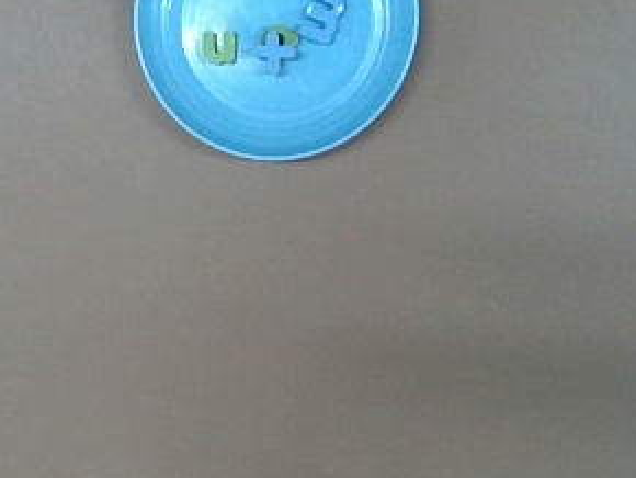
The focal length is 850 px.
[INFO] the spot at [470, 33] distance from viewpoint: 24.8in.
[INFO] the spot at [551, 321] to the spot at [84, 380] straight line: 14.0in.
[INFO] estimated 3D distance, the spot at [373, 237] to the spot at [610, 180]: 6.9in.
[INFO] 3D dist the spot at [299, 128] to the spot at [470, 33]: 5.5in.
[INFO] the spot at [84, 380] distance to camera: 25.5in.
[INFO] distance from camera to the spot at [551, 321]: 26.0in.
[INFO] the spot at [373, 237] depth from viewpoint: 25.4in.
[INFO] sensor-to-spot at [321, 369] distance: 25.9in.
